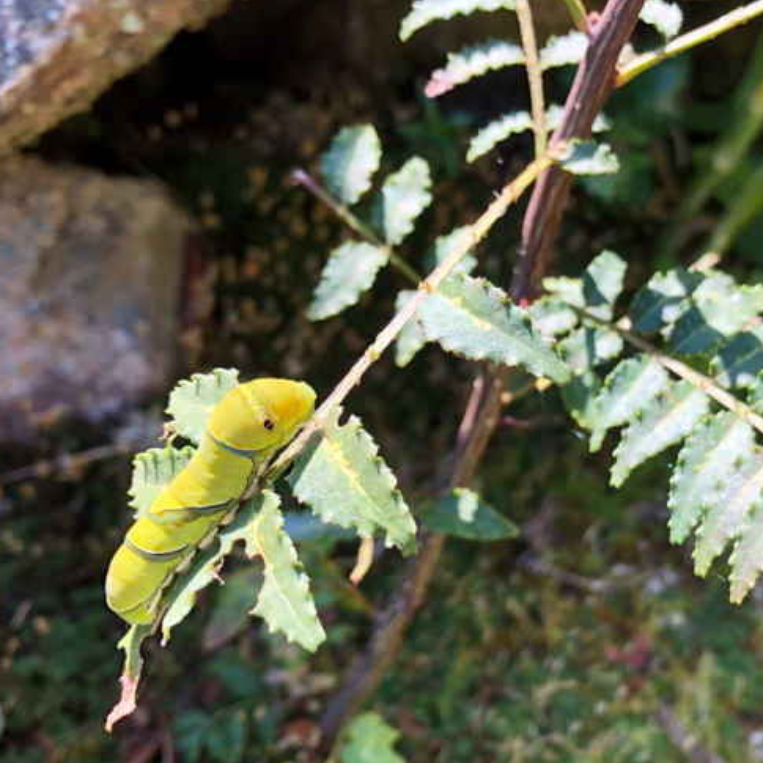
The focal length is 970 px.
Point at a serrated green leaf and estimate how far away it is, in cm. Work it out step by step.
Pixel: (282, 578)
Edge pixels: (258, 499), (307, 650)
Apparent span = sqrt((307 - 258)^2 + (650 - 499)^2) = 159 px
Real span ≈ 2.2 cm
Distance = focal length * real span / apparent span = 970 * 2.2 / 159 = 13.4 cm
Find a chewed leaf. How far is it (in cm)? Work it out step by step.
Pixel: (486, 328)
Edge pixels: (427, 298), (570, 376)
Apparent span = sqrt((570 - 427)^2 + (376 - 298)^2) = 163 px
Real span ≈ 2.3 cm
Distance = focal length * real span / apparent span = 970 * 2.3 / 163 = 13.7 cm
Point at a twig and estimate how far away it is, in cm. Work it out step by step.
Pixel: (354, 224)
Edge pixels: (293, 170), (419, 280)
Apparent span = sqrt((419 - 293)^2 + (280 - 170)^2) = 167 px
Real span ≈ 3.0 cm
Distance = focal length * real span / apparent span = 970 * 3.0 / 167 = 17.4 cm
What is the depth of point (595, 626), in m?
0.277
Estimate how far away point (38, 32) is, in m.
0.206
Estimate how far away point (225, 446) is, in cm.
13.4
